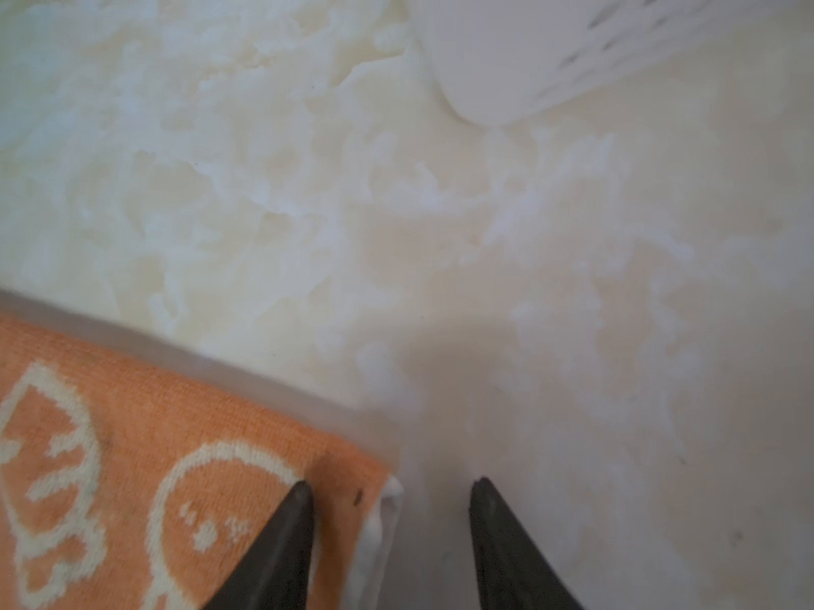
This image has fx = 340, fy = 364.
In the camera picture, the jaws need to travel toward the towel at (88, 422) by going up.
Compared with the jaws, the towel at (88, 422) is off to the left.
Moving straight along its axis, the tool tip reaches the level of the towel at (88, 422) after 1.7 centimeters.
